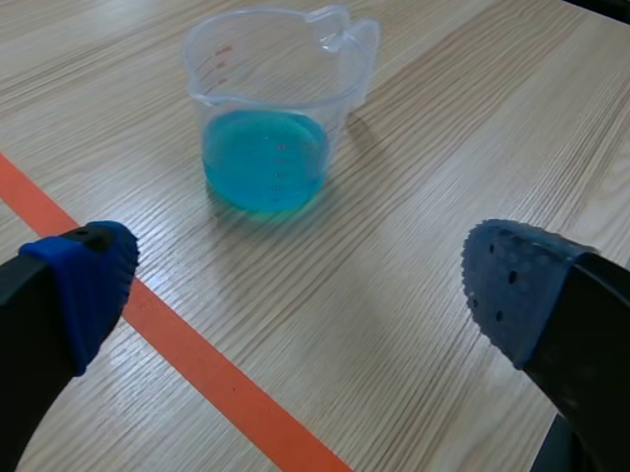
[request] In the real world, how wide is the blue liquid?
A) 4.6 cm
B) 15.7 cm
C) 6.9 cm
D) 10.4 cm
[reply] C
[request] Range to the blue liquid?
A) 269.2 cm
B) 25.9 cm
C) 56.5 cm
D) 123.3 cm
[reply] B
